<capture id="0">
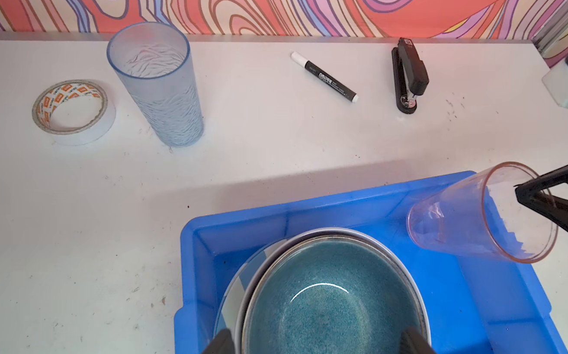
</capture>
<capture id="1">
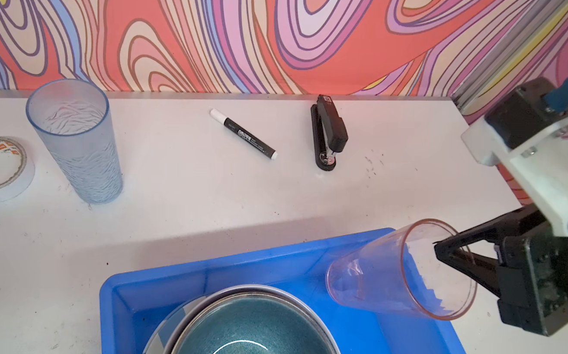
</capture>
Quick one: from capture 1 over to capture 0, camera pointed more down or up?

Down

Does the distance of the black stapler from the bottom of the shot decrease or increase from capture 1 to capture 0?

Increase

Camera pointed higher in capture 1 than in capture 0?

Yes

